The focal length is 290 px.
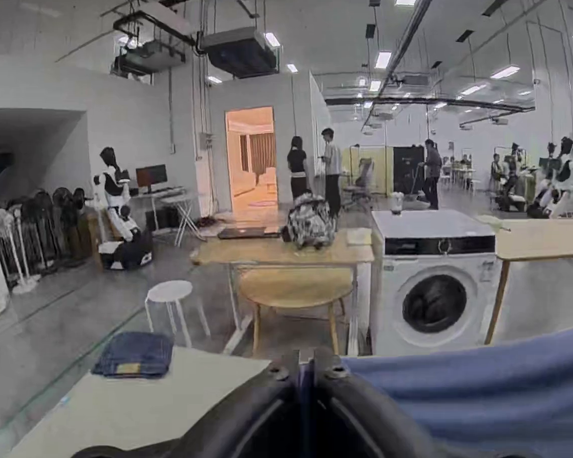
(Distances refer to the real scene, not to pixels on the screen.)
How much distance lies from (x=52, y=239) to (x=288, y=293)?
4.238m

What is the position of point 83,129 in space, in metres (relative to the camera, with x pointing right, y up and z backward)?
(-3.340, 1.606, -3.787)

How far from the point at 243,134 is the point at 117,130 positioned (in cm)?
290.3

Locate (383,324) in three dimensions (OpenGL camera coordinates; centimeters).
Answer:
(49.0, -49.2, -136.1)

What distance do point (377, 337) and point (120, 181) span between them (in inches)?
131.91

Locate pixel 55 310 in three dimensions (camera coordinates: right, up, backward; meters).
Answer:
(-2.452, -0.855, -2.326)

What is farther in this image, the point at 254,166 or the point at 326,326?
the point at 254,166

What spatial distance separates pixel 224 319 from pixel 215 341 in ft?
1.017

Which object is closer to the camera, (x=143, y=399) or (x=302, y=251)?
(x=143, y=399)

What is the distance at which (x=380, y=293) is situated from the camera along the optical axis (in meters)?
1.325

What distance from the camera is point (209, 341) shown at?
189.1 cm

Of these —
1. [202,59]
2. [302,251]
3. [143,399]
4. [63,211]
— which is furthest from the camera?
[202,59]

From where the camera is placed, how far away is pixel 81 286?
114.45 inches

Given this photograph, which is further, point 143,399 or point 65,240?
point 65,240

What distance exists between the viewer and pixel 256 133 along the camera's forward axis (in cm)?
637.9

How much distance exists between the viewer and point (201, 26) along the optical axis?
15.524 ft

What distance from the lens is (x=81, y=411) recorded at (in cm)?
59.4

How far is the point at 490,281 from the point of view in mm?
1190

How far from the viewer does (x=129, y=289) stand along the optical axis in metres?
2.847

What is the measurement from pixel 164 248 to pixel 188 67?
385.3 centimetres

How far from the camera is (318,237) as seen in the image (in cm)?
151.0

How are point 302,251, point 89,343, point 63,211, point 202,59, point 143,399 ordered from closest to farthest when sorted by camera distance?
point 143,399 → point 302,251 → point 89,343 → point 63,211 → point 202,59

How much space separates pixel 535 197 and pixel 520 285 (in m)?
2.825
